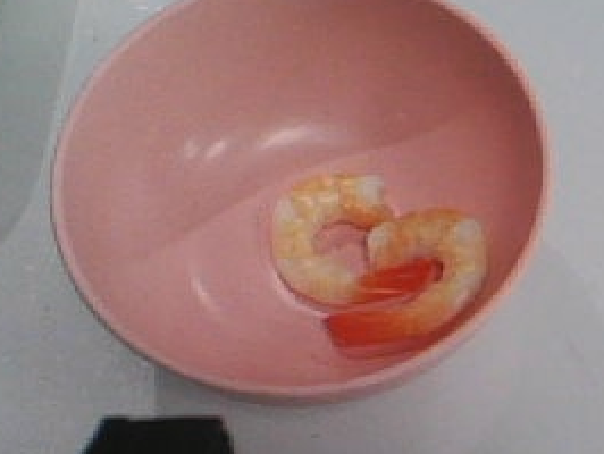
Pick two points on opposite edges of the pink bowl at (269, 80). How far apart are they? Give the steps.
Physical span ≈ 13.3 cm
Edge pixels: (53, 183), (546, 183)
Span in the image = 546 - 53 = 493 px
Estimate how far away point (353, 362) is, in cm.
32.8
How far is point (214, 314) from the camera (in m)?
0.332
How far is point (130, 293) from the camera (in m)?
0.308
